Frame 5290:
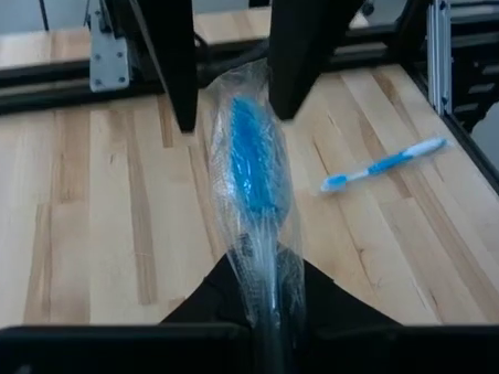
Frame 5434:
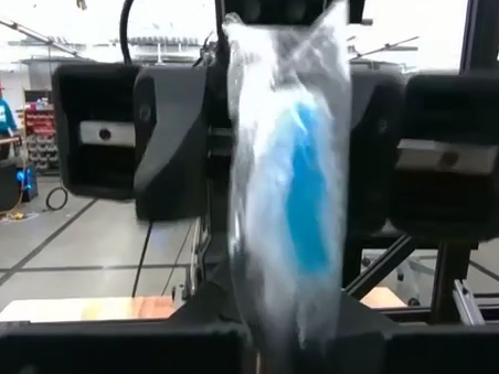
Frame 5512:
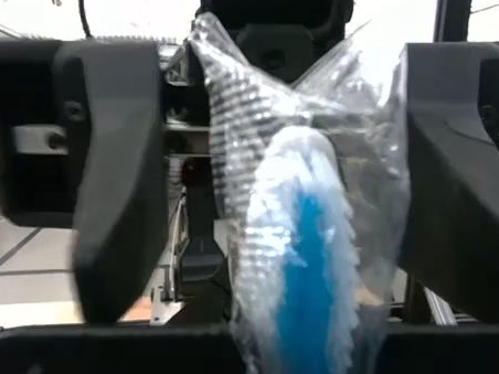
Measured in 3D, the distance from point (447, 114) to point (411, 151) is 1.4 centimeters.
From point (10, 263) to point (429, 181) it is 333.8 centimeters.
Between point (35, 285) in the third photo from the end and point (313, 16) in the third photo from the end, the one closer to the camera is point (313, 16) in the third photo from the end.
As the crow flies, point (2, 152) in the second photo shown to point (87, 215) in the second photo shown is 151.9 centimeters.
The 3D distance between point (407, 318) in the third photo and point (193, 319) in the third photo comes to 65.6 centimeters.
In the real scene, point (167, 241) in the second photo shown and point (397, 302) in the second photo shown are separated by 280.4 centimeters, point to point.
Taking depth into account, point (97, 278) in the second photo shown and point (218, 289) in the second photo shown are 279.5 centimeters apart.
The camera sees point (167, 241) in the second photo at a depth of 327.7 centimeters.
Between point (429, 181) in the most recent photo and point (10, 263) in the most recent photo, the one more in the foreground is point (429, 181) in the most recent photo.
